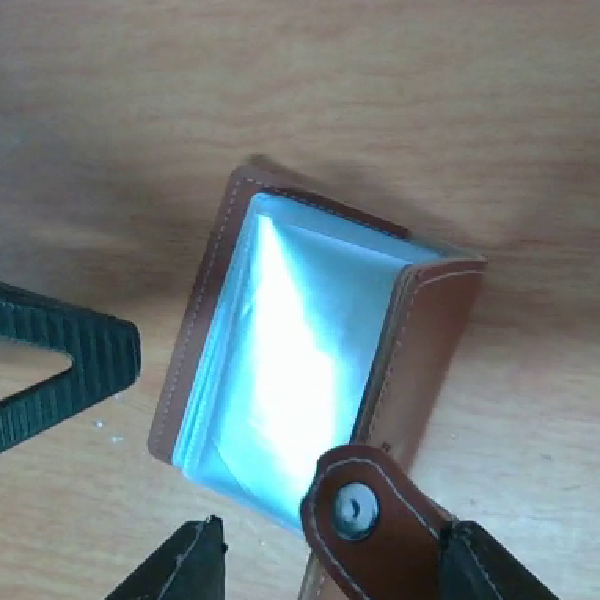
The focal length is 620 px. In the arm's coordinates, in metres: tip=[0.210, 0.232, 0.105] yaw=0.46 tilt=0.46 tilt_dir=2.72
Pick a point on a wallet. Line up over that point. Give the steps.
Wallet: at (325, 319)
Spot straight below the gripper: (332, 551)
Error right in the image ≈ -0.026 m
Error up in the image ≈ 0.031 m
Image right, in the arm's axes = (cos(yaw), sin(yaw)) = (cos(0.46), sin(0.46)) = (0.896, 0.444)
Image up, in the arm's axes = (-sin(yaw), cos(yaw)) = (-0.444, 0.896)
Move = error right × image right + error up × image up = -0.026 × (0.896, 0.444) + 0.031 × (-0.444, 0.896) = (-0.037, 0.016) m
New position = tip + move = (0.210, 0.232) + (-0.037, 0.016) = (0.173, 0.248) m
Length of the move = √((-0.037)² + 0.016²) = 0.040 m
Lined up to begin with (within 0.02 m)? 0.040 ≥ 0.02, so no
